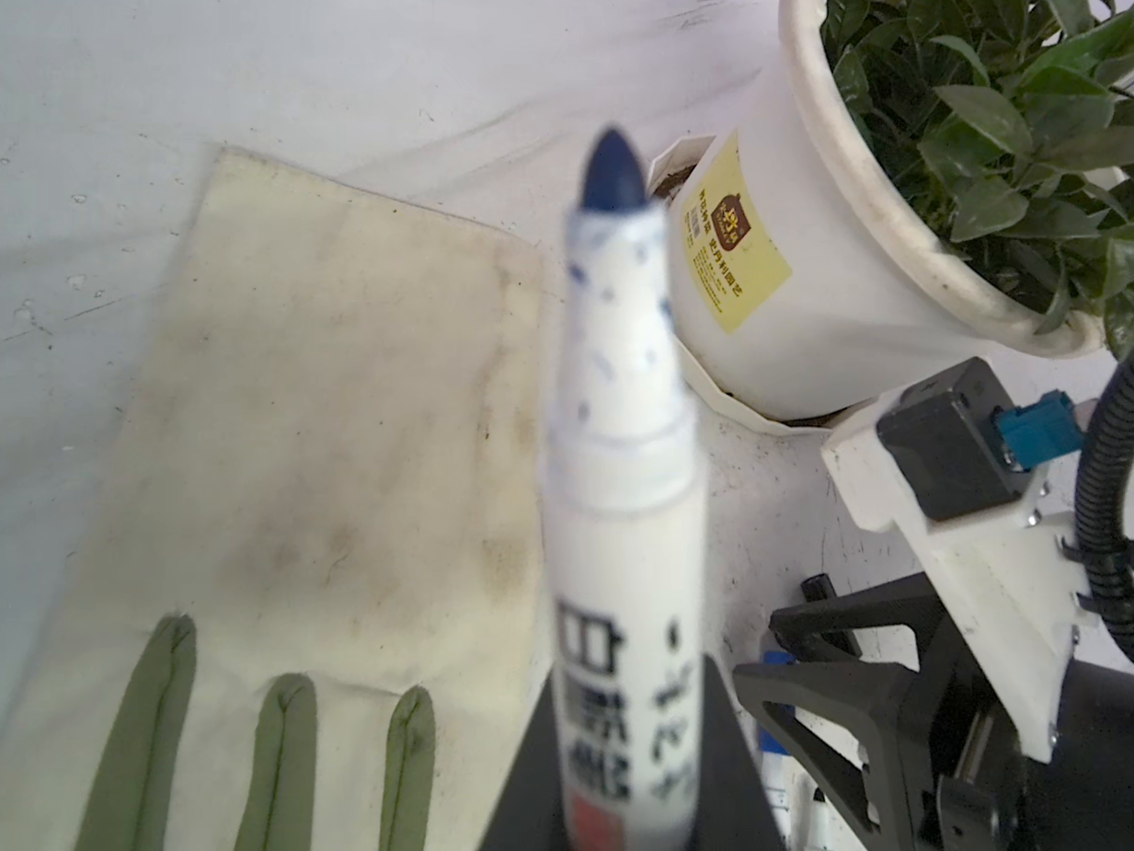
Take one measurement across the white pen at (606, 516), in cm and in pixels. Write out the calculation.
Real span ≈ 1.3 cm
Endpoints: (543, 516), (704, 516)
Apparent span = 704 - 543 = 161 px
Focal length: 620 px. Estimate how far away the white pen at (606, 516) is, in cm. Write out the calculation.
Depth = focal length · real span / apparent span = 620 · 1.3 / 161 = 5.0 cm
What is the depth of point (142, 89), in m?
0.236
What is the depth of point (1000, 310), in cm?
17.4
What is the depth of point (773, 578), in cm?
27.7
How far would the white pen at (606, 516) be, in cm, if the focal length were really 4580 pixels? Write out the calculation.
Depth = focal length · real span / apparent span = 4580 · 1.3 / 161 = 37.0 cm
